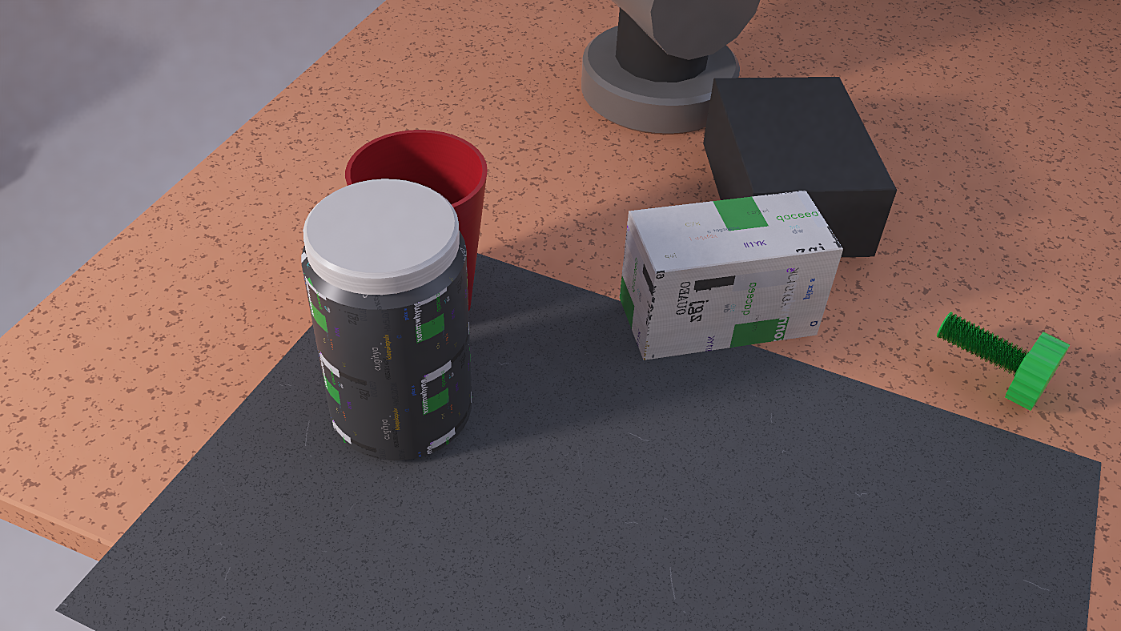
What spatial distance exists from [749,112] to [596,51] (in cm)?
17.3

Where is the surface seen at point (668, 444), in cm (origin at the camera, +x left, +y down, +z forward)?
(-6.6, 7.9, 62.1)

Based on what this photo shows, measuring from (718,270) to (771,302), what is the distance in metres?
0.054

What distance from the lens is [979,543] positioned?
1.899ft

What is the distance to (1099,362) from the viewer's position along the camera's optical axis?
68.5cm

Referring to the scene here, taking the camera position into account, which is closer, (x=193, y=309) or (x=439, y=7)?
(x=193, y=309)

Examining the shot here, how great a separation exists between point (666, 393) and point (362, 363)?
20.6cm

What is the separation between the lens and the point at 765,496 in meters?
0.597

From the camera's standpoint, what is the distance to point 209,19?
2394 millimetres

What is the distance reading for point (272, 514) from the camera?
1.887 ft

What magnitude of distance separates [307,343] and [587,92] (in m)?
0.349

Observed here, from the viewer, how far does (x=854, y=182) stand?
0.712 metres

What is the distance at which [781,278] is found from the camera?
643 mm

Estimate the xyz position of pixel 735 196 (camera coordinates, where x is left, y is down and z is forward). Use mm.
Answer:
(-129, -87, 749)

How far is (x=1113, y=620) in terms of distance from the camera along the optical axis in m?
0.548

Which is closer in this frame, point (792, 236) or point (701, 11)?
point (792, 236)

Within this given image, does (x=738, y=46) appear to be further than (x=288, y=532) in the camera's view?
Yes
